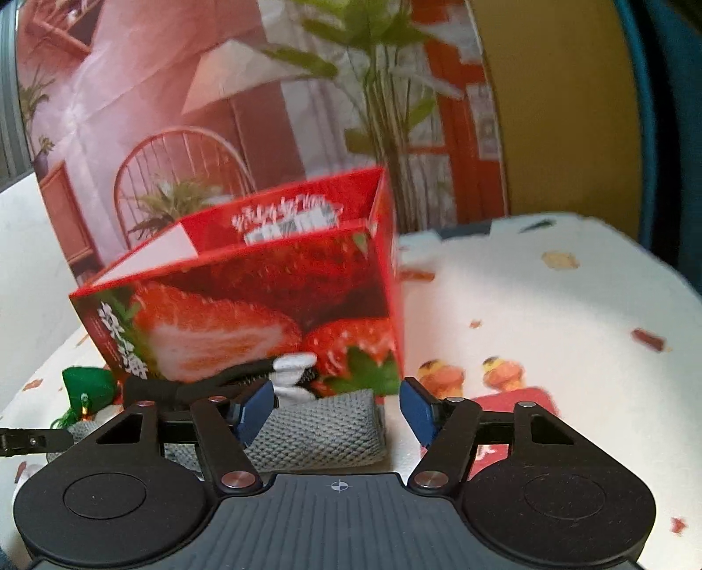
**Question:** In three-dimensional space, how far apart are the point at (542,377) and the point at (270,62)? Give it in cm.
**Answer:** 66.8 cm

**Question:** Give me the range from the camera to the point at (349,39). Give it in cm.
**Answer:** 46.6 cm

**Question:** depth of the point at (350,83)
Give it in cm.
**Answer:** 51.7 cm

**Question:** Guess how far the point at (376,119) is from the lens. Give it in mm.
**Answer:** 549 mm

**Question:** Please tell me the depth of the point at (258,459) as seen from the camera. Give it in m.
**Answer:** 0.182 m

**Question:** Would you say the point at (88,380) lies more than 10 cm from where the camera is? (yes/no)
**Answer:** yes

